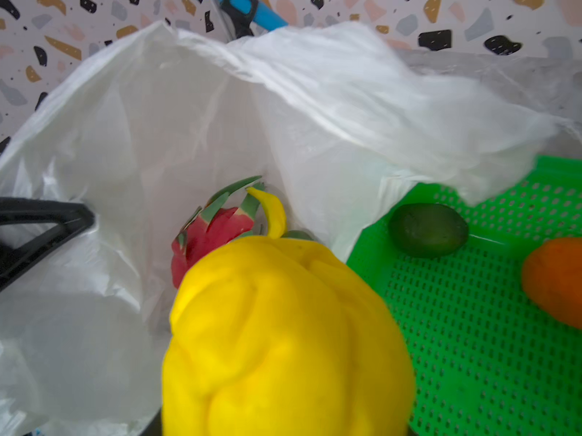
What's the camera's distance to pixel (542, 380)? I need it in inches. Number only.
9.0
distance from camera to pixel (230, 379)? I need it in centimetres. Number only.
6.2
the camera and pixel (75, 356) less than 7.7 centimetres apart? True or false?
false
